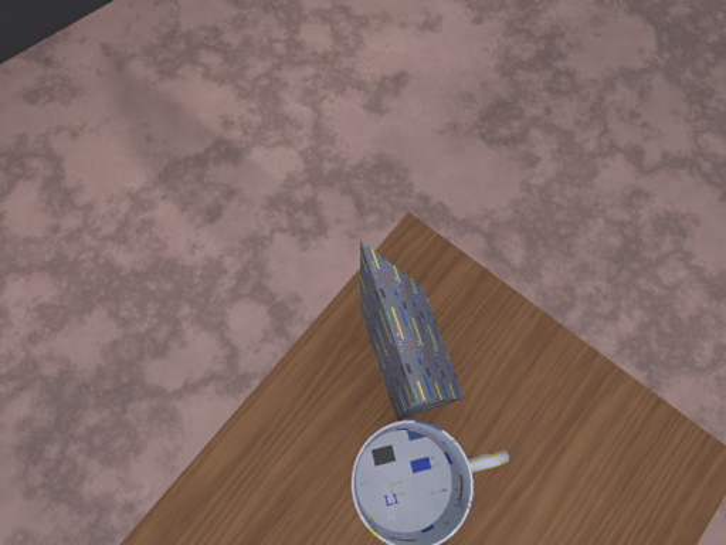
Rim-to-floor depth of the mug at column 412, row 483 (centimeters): 8.9cm
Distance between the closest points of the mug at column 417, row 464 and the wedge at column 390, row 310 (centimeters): 0.7cm
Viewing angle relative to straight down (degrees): 18°
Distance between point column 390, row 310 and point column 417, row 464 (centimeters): 19.9cm
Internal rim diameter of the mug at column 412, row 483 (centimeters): 9.3cm
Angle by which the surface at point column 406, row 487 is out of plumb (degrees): 90°
